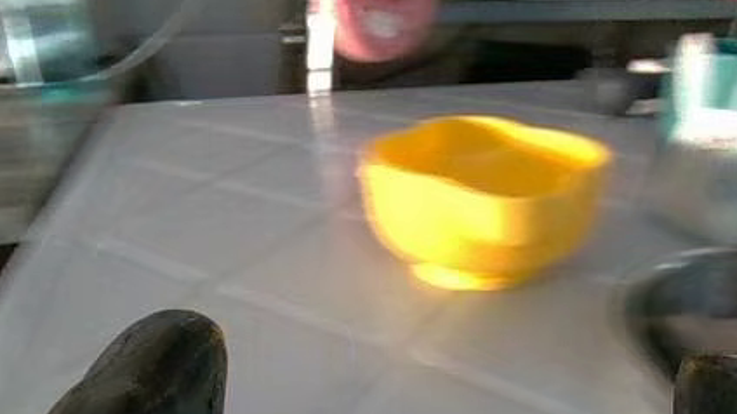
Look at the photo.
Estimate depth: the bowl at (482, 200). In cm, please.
26.2
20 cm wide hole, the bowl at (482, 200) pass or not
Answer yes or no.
Yes.
